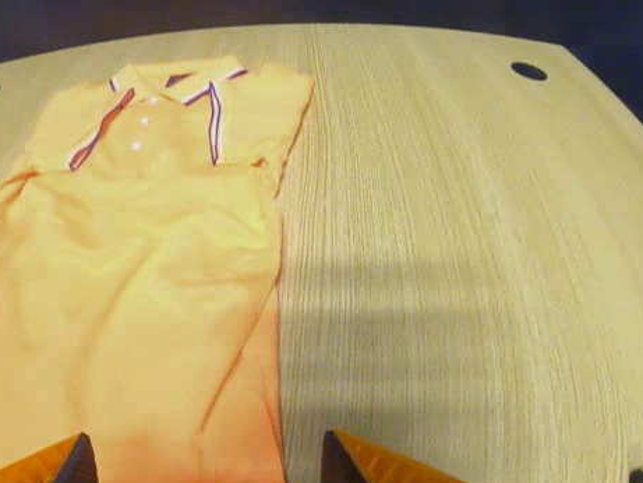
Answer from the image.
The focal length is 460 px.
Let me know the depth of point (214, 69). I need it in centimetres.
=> 52 centimetres
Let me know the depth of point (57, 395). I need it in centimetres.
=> 22 centimetres
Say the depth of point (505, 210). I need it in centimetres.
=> 36 centimetres
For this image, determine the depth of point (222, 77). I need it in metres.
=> 0.50 metres
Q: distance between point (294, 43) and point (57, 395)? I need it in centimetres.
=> 58 centimetres
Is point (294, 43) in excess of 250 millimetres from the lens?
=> yes
